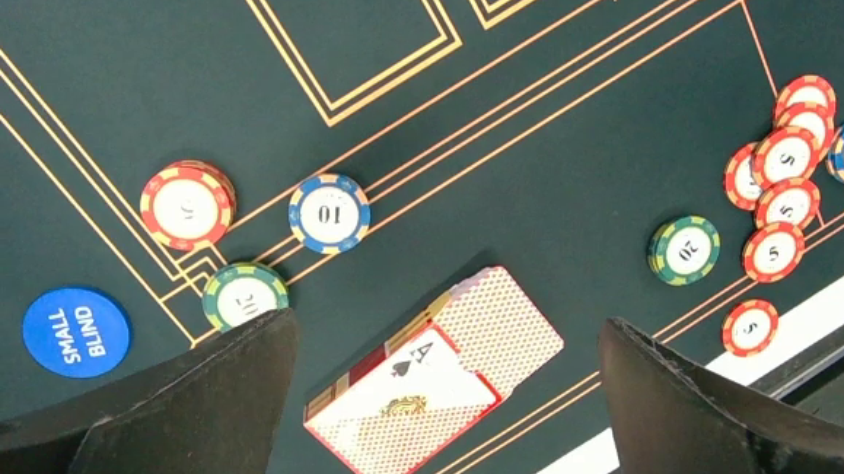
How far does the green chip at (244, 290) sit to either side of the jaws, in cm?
It's 10.5cm left.
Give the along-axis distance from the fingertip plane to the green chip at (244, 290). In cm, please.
8.5cm.
